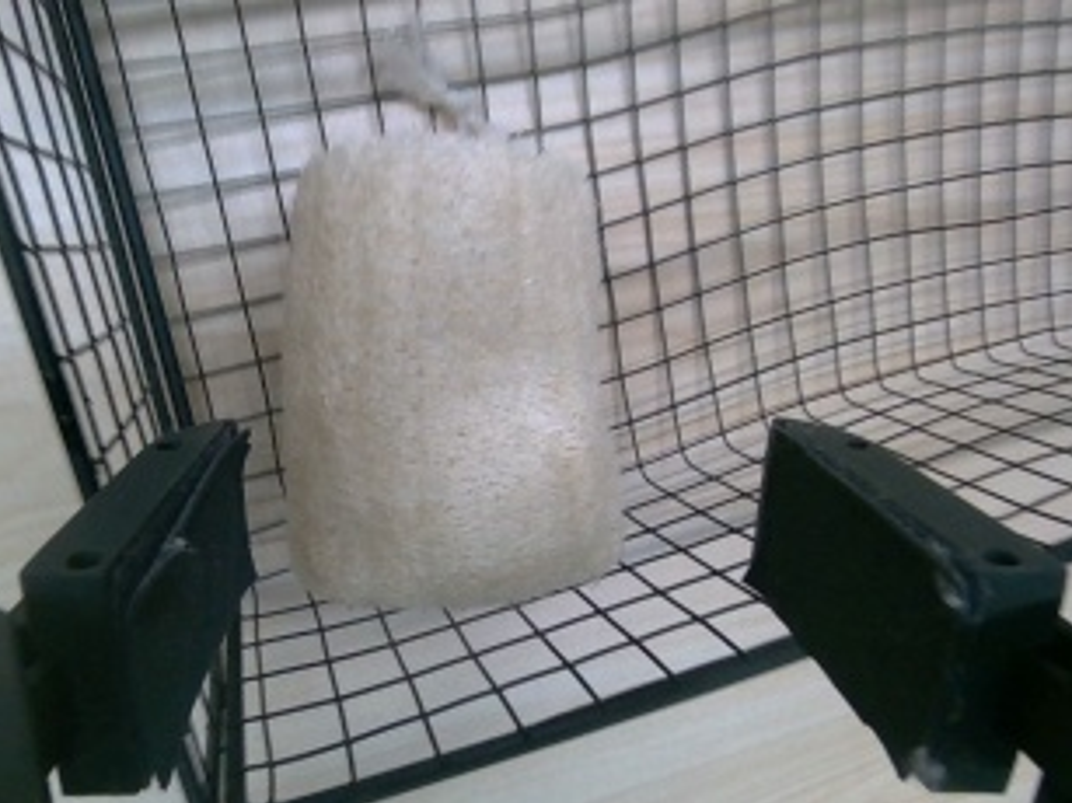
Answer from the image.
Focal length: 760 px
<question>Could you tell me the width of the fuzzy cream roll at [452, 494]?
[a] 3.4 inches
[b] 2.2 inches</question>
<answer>[b] 2.2 inches</answer>
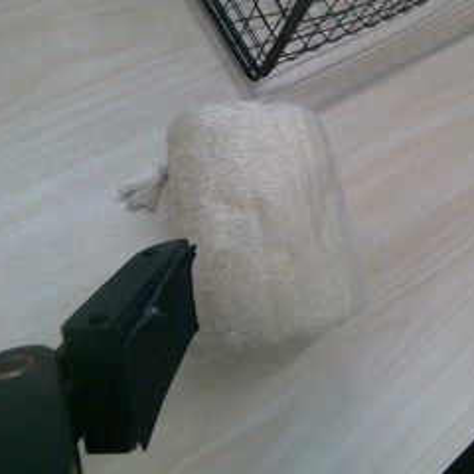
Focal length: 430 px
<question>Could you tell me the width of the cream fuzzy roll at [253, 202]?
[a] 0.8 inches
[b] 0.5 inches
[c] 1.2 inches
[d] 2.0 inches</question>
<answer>[d] 2.0 inches</answer>
